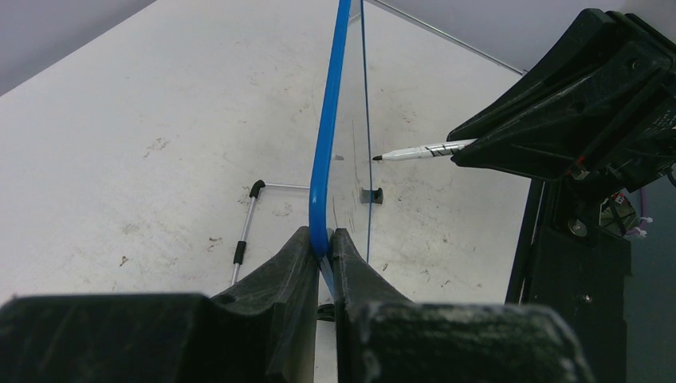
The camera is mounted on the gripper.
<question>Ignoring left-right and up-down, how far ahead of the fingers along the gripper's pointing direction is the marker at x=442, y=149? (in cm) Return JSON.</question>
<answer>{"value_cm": 10.6}</answer>
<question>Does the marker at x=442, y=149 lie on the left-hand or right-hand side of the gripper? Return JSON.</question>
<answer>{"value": "right"}</answer>
